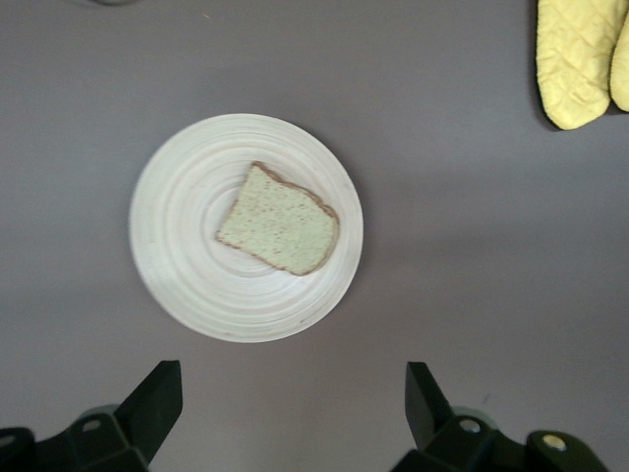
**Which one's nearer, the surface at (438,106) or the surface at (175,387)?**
the surface at (175,387)

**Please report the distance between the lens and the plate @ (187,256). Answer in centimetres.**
52.1 cm

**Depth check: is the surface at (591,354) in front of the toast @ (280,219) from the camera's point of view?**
no

